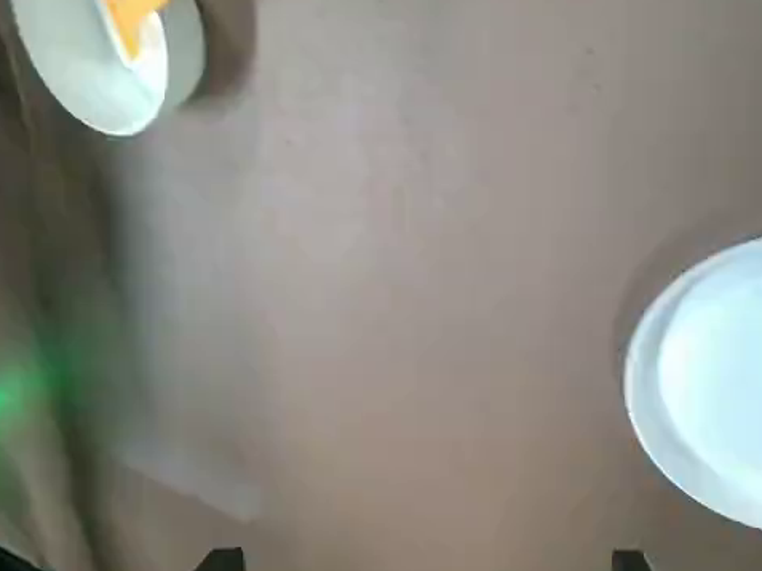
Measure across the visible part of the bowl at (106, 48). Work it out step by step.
Physical size ≈ 11.6 cm
Opposite edges: (24, 44), (205, 44)
Size in the image = 205 - 24 = 181 px
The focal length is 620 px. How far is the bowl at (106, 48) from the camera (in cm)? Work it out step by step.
Distance from the camera = focal length * physical size / size in the image = 620 * 11.6 / 181 = 39.7 cm
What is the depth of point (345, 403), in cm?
47.9
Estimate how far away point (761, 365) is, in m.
0.333
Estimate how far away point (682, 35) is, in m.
0.284
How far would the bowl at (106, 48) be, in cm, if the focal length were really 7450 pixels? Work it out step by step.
Distance from the camera = focal length * physical size / size in the image = 7450 * 11.6 / 181 = 477.5 cm
